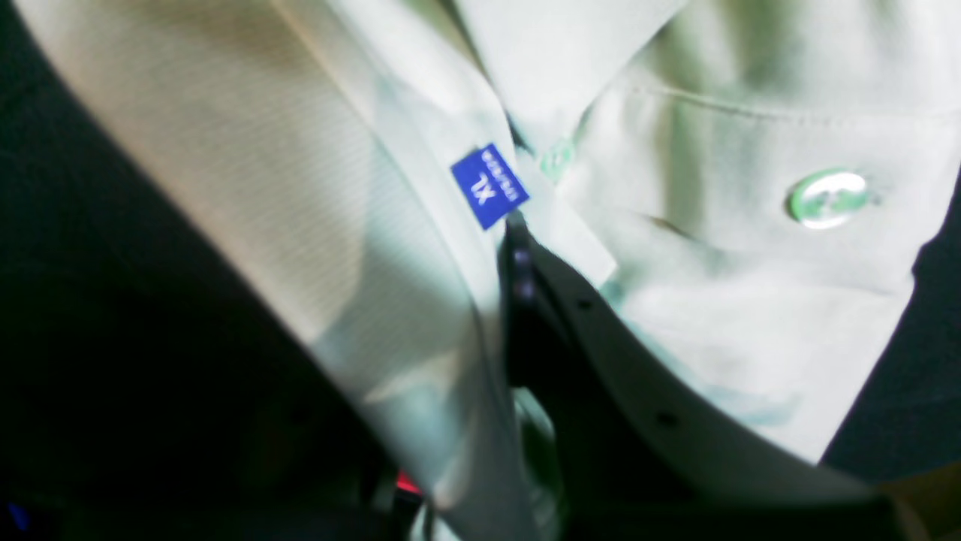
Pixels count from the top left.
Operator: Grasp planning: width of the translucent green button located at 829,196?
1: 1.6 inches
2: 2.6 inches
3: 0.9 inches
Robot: 3
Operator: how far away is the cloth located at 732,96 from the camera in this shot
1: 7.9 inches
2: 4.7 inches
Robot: 2
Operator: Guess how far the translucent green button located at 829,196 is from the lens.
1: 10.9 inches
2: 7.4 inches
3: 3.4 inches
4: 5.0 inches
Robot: 4
